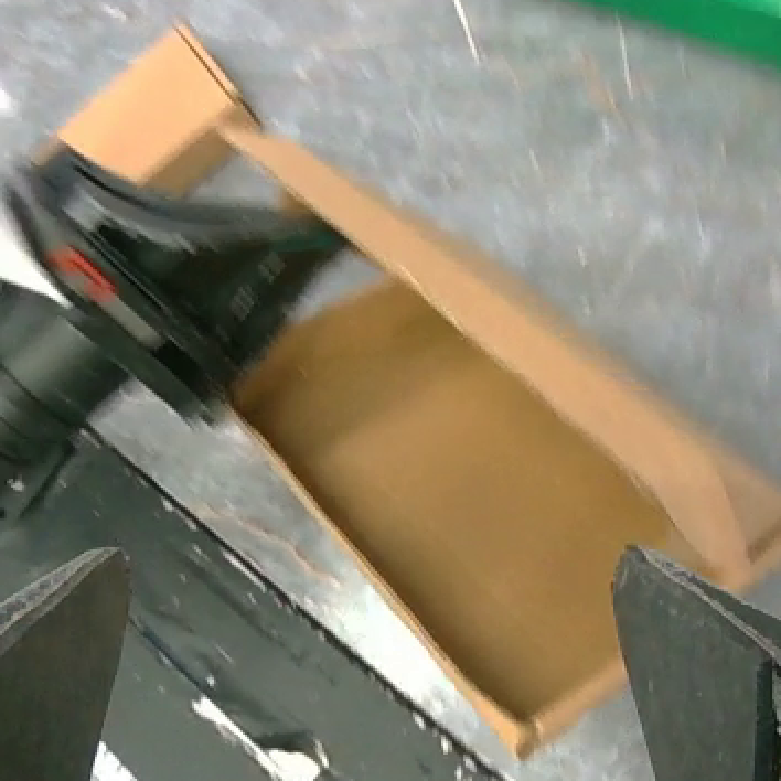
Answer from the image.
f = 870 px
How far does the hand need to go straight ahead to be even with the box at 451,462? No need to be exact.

15 cm

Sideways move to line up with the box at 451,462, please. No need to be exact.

right: 3 cm

